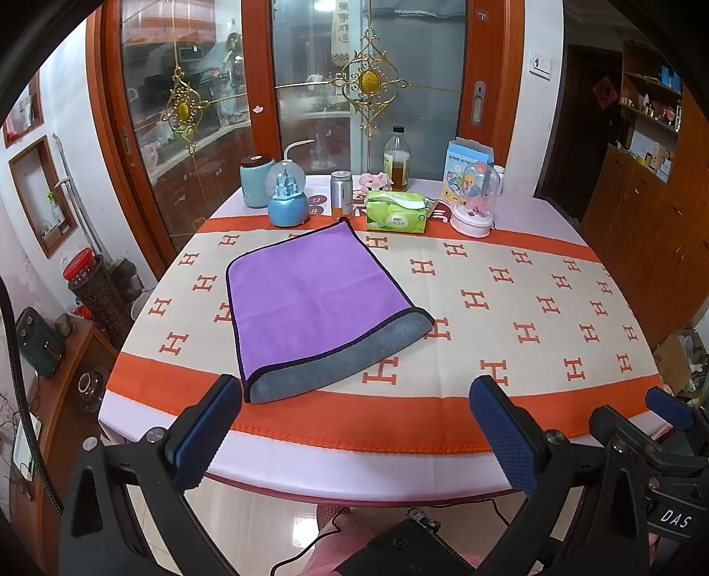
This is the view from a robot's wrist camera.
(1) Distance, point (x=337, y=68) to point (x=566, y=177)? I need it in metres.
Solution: 3.283
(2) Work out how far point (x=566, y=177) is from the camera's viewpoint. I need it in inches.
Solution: 92.2
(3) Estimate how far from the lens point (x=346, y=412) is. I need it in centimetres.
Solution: 33.3
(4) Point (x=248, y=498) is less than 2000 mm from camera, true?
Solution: Yes
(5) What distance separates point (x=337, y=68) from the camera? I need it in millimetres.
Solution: 628
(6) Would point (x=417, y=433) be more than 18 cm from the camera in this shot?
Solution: Yes
